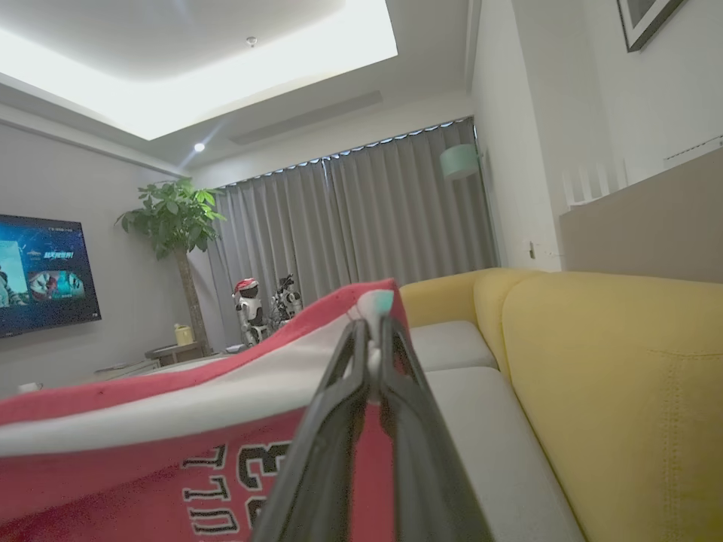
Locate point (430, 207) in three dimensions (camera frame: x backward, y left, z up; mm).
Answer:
(-3718, -684, 626)

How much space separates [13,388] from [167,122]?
237.9 cm

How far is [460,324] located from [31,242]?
2823 millimetres

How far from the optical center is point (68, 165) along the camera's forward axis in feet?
9.46

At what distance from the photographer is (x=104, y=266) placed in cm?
289.7

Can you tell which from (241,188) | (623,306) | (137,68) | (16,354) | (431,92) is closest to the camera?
(623,306)

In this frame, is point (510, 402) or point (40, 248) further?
point (40, 248)

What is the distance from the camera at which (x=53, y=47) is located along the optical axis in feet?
8.07

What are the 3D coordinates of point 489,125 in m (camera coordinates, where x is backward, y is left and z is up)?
(-2.842, -0.960, 1.092)

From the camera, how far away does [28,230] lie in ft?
7.74

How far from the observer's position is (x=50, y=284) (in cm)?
240.3

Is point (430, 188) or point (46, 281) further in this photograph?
point (430, 188)

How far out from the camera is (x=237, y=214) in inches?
163.38

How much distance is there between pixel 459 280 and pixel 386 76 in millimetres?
1856

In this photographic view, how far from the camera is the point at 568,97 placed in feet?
5.22

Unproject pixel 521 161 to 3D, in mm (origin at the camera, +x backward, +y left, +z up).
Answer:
(-2005, -856, 584)

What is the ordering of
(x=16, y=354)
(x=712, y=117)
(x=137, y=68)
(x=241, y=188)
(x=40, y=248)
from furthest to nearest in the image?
(x=241, y=188)
(x=137, y=68)
(x=40, y=248)
(x=16, y=354)
(x=712, y=117)

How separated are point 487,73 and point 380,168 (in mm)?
1493

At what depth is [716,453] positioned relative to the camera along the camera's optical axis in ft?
1.05

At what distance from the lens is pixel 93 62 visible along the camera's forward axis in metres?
2.67

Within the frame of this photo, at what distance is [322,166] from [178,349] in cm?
225.4

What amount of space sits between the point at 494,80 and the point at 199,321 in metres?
3.03

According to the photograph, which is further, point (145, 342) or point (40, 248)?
point (145, 342)
